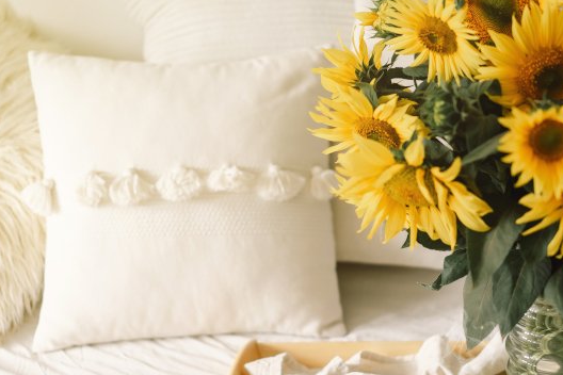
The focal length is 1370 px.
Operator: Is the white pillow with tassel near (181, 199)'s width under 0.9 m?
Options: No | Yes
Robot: Yes
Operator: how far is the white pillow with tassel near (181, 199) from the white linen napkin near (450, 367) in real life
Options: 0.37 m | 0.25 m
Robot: 0.37 m
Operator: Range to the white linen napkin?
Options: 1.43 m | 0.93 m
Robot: 1.43 m
